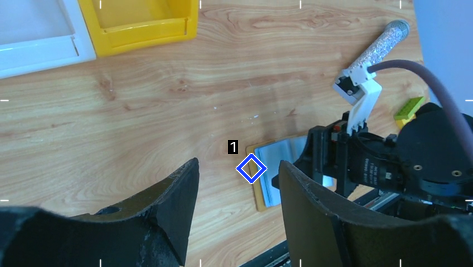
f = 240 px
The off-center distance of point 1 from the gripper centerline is 18 millimetres to the right.
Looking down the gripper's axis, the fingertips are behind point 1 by 114 millimetres.
